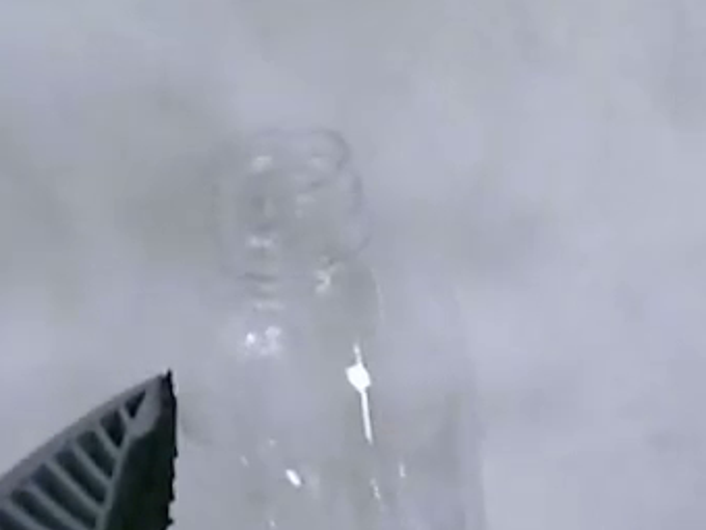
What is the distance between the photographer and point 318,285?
0.15m

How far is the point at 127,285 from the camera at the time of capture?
14.6 cm

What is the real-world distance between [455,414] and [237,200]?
5.9 centimetres

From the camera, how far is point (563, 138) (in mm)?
145

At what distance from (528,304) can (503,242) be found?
0.01 meters

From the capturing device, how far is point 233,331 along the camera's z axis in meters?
0.15

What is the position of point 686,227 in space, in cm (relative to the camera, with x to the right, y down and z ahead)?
(5.3, -0.6, 15.8)

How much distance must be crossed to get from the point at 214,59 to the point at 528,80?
0.149 ft

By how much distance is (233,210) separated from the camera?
0.14 m

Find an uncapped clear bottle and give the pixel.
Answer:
[347,470]

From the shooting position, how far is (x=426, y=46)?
0.439 feet

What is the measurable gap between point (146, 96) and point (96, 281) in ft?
0.11

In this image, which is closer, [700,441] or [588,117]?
[588,117]

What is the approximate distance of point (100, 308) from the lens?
0.15 m

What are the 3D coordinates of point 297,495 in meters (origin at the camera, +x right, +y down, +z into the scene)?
(-0.010, 0.043, 0.175)

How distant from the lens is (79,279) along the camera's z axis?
0.14 meters

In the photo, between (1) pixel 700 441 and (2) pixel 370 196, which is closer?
(2) pixel 370 196
